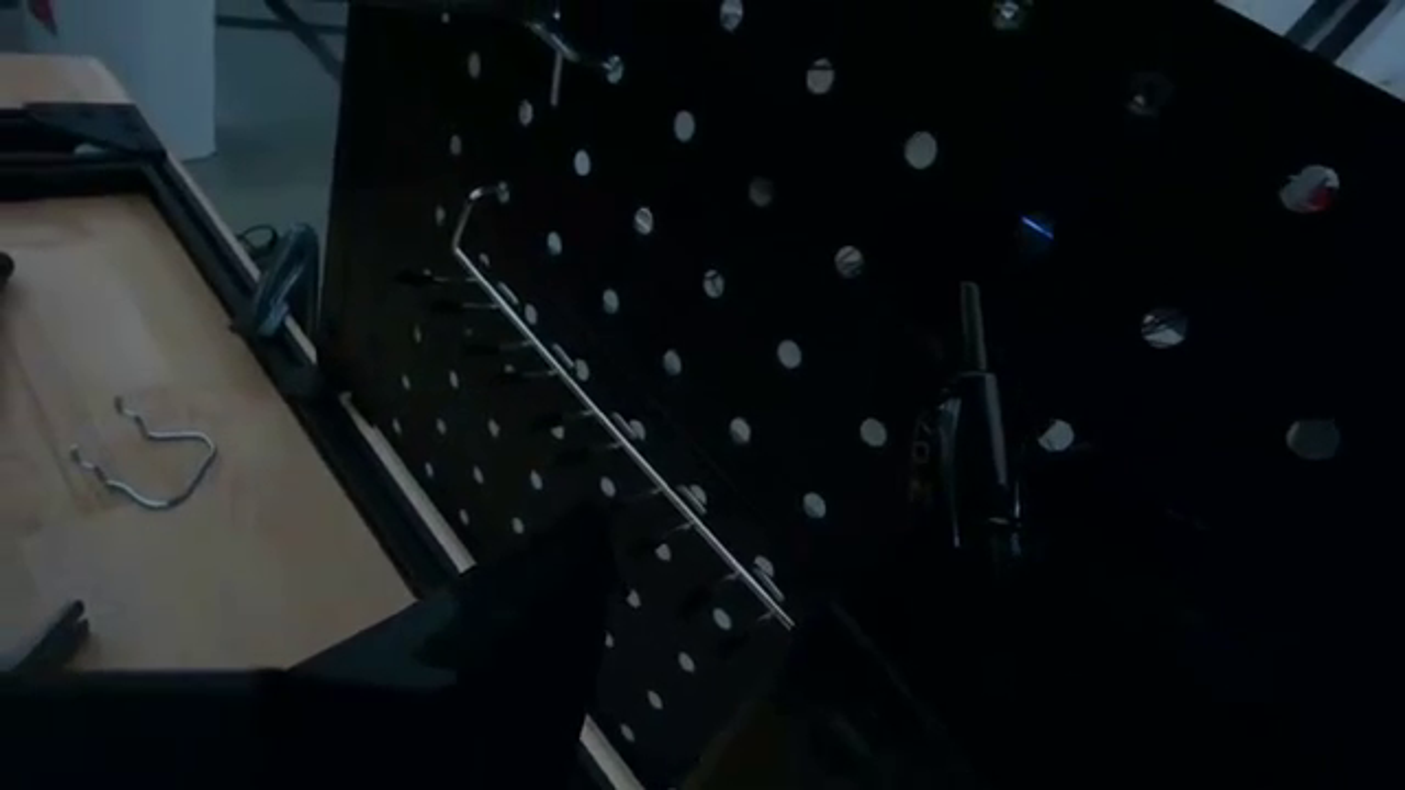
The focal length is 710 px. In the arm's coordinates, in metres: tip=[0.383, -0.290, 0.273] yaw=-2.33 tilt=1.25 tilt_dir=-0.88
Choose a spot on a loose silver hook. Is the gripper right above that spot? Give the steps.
Loose silver hook: pixel (156, 503)
Where the gripper would land: below the picture
Error right in the picture ≈ -0.205 m
Error up in the picture ≈ 0.162 m
Picture right, in the arm's axes = (cos(yaw), sin(yaw)) = (cos(-2.33), sin(-2.33)) = (-0.688, -0.725)
Picture up, in the arm's axes = (-sin(yaw), cos(yaw)) = (0.725, -0.688)
Move = error right * picture right + error up * picture up = -0.205 * (-0.688, -0.725) + 0.162 * (0.725, -0.688) = (0.258, 0.037) m
Target = tip + move = (0.383, -0.290) + (0.258, 0.037) = (0.641, -0.253) m
Length of the move = sqrt(0.258^2 + 0.037^2) = 0.261 m
Lined up (within 0.02 m)? 0.261 >= 0.02, so no
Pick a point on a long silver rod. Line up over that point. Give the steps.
Long silver rod: pixel (626, 448)
Where the gripper would land: below the picture
Error right in the picture ≈ -0.002 m
Error up in the picture ≈ 0.125 m
Picture right, in the arm's axes = (cos(yaw), sin(yaw)) = (cos(-2.33), sin(-2.33)) = (-0.688, -0.725)
Picture up, in the arm's axes = (-sin(yaw), cos(yaw)) = (0.725, -0.688)
Move = error right * picture right + error up * picture up = -0.002 * (-0.688, -0.725) + 0.125 * (0.725, -0.688) = (0.092, -0.085) m
Target = tip + move = (0.383, -0.290) + (0.092, -0.085) = (0.475, -0.375) m
Length of the move = sqrt(0.092^2 + (-0.085)^2) = 0.125 m
Lined up before moving (within 0.02 m)? 0.125 >= 0.02, so no
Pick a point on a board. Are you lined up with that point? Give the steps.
Board: pixel (725, 262)
Where the gripper would land: below the picture
Error right in the picture ≈ 0.004 m
Error up in the picture ≈ 0.122 m
Picture right, in the arm's axes = (cos(yaw), sin(yaw)) = (cos(-2.33), sin(-2.33)) = (-0.688, -0.725)
Picture up, in the arm's axes = (-sin(yaw), cos(yaw)) = (0.725, -0.688)
Move = error right * picture right + error up * picture up = 0.004 * (-0.688, -0.725) + 0.122 * (0.725, -0.688) = (0.086, -0.087) m
Target = tip + move = (0.383, -0.290) + (0.086, -0.087) = (0.469, -0.377) m
Length of the move = sqrt(0.086^2 + (-0.087)^2) = 0.122 m
Lined up (within 0.02 m)? 0.122 >= 0.02, so no
